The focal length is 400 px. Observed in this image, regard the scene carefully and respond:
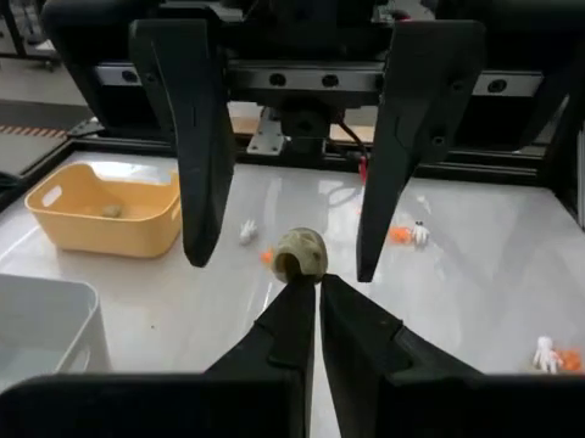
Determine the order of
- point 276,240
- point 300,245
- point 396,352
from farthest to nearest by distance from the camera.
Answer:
point 276,240 > point 300,245 > point 396,352

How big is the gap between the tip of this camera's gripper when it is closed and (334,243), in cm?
34.3

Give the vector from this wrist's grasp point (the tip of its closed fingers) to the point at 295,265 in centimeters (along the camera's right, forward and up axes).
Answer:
(-0.6, 0.1, 0.7)

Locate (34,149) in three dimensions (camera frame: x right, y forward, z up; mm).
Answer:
(-1606, 2398, 436)

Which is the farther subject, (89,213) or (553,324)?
(89,213)

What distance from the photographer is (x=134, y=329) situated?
34.4 cm

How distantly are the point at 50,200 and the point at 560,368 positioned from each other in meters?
0.515

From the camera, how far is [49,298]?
0.286 m

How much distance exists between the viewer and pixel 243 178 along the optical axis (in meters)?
0.561

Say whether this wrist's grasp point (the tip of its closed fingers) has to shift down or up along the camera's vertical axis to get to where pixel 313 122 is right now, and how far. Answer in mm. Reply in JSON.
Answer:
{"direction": "up", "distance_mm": 60}

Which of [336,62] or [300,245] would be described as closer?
[300,245]

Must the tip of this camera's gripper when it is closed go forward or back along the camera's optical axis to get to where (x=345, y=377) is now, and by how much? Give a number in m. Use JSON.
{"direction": "back", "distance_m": 0.032}

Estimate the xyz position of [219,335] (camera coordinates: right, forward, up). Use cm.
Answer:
(-6.4, 34.3, -10.2)

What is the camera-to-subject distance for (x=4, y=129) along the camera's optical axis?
2.605 meters

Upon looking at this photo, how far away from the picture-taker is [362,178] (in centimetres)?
57.0

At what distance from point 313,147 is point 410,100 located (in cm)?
47.3

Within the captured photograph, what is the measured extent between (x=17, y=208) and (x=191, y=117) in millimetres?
472

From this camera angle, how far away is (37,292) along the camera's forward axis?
0.284 meters

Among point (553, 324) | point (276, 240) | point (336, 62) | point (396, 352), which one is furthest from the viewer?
point (276, 240)

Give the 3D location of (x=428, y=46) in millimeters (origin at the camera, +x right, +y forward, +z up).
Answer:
(40, 119, 51)

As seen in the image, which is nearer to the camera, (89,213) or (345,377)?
(345,377)

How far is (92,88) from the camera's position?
15.4cm

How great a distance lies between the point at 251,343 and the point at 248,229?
15.48 inches

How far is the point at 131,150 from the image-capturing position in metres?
0.607

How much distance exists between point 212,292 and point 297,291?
12.08 inches

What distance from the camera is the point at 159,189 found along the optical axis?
466mm

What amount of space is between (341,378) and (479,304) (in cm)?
35.1
